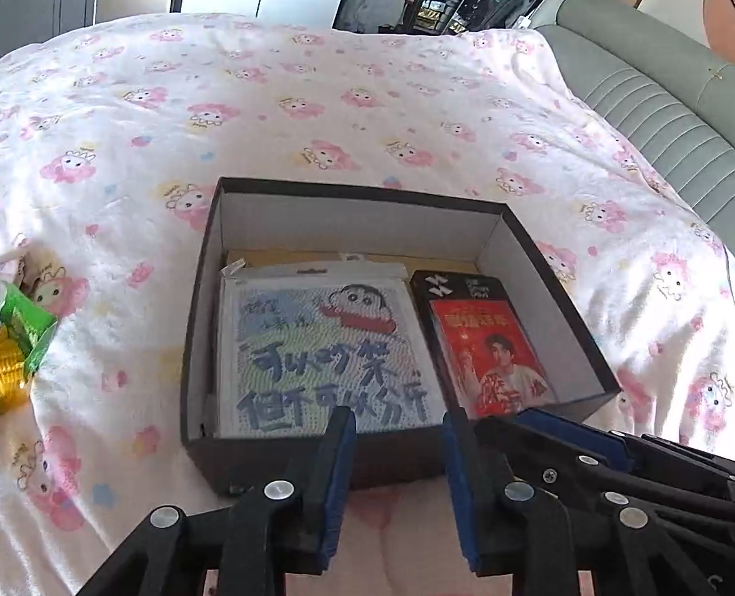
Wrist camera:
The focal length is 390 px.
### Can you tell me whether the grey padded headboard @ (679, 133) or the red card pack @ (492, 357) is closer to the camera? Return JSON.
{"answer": "red card pack"}

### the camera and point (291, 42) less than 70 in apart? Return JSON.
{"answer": true}

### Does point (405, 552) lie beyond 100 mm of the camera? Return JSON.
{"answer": true}

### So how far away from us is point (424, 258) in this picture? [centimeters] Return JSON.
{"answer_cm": 43}

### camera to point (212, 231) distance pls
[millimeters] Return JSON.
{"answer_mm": 284}

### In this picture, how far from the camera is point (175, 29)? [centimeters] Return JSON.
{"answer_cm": 72}

